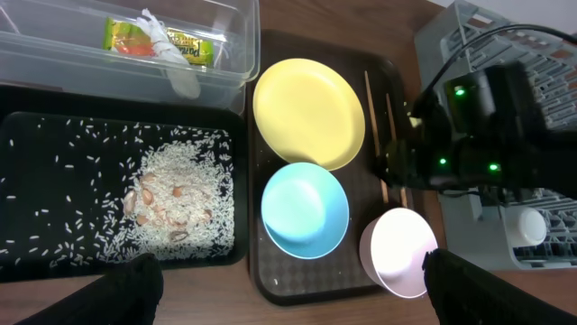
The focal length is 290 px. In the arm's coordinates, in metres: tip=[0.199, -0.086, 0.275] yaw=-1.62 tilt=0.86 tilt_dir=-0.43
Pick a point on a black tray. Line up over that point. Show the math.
Black tray: pixel (26, 135)
Where the gripper would land: (194, 260)
Error right in the picture ≈ -0.187 m
Error up in the picture ≈ 0.125 m
Picture right, in the arm's axes = (cos(yaw), sin(yaw)) = (cos(-1.62), sin(-1.62)) = (-0.049, -0.999)
Picture up, in the arm's axes = (-sin(yaw), cos(yaw)) = (0.999, -0.049)
Move = error right · picture right + error up · picture up = -0.187 · (-0.049, -0.999) + 0.125 · (0.999, -0.049) = (0.134, 0.181) m
Target = tip + move = (0.199, -0.086) + (0.134, 0.181) = (0.333, 0.095) m
Length of the move = √(0.134² + 0.181²) = 0.225 m
Lined up before moving (within 0.02 m)? 0.225 ≥ 0.02, so no
